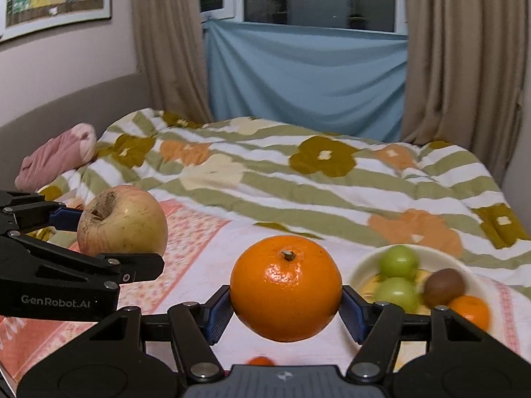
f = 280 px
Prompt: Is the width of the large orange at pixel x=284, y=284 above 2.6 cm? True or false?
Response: True.

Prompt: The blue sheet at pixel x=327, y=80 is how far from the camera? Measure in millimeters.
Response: About 1330 mm.

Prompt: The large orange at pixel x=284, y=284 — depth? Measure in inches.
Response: About 4.6 in.

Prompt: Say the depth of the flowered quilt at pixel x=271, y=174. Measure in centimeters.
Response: About 94.2 cm.

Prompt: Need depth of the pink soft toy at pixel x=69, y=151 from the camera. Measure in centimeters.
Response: About 79.6 cm.

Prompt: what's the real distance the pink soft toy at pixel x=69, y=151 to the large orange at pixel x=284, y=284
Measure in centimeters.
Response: About 112.3 cm.

